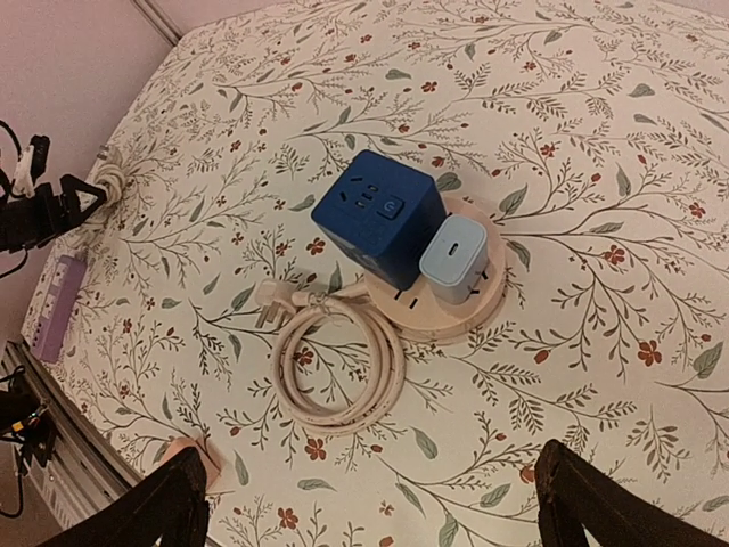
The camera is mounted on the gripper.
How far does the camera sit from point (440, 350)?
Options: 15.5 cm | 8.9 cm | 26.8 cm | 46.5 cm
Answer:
26.8 cm
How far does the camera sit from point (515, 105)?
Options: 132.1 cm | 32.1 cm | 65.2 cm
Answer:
32.1 cm
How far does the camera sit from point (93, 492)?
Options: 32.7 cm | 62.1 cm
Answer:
32.7 cm
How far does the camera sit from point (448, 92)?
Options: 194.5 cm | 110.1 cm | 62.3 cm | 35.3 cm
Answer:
35.3 cm
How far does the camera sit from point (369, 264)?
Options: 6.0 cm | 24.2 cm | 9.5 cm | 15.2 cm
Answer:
24.2 cm
